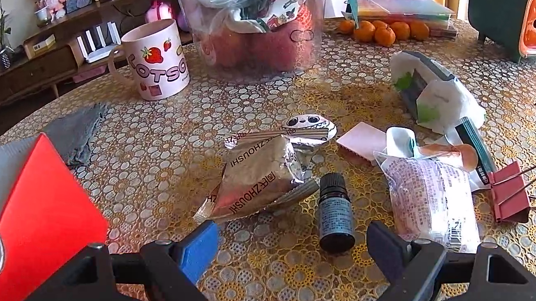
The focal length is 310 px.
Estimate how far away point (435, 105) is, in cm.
27.3
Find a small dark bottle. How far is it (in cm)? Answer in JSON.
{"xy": [334, 213], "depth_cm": 20.5}
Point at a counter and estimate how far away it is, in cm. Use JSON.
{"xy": [141, 141], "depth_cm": 32.6}
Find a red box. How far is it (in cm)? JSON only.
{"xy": [38, 231], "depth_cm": 13.8}
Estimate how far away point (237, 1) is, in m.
0.35
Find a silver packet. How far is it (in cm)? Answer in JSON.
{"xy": [256, 182], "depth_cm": 21.5}
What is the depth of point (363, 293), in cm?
18.3
